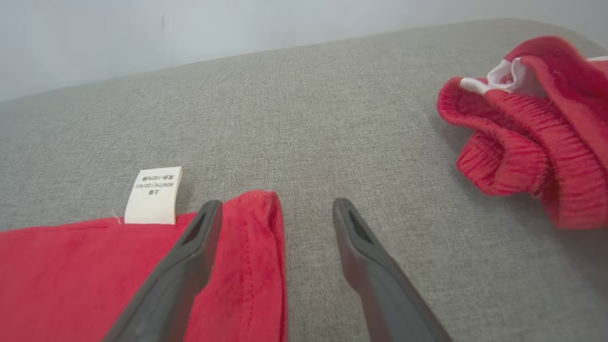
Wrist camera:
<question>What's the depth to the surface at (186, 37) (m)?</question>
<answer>0.437 m</answer>
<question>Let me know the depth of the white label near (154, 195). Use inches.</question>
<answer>5.7 in</answer>
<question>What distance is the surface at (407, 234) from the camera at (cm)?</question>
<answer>13.5 cm</answer>
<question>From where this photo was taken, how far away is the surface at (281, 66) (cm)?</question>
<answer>26.5 cm</answer>
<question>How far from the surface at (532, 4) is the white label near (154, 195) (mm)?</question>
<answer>575 mm</answer>
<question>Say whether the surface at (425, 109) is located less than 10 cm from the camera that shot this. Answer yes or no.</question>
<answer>no</answer>
